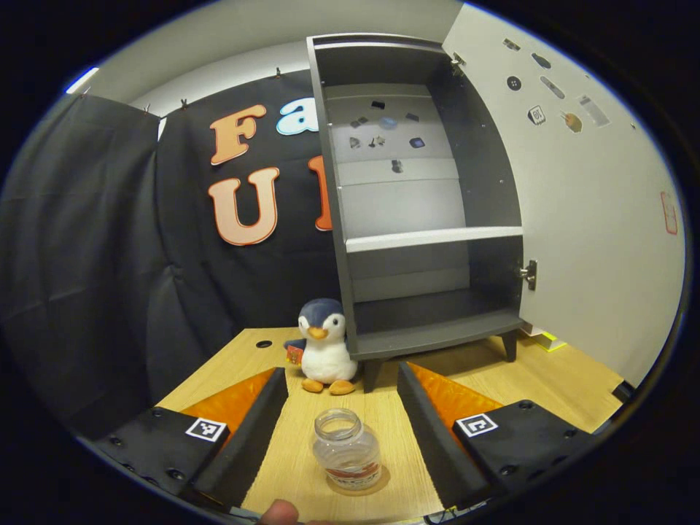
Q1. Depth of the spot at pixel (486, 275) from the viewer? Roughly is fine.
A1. 21 inches

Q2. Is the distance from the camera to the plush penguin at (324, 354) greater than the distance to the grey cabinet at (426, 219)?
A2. No

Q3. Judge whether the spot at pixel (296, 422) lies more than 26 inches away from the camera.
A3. No

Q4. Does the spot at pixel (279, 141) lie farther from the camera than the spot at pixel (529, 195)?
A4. Yes

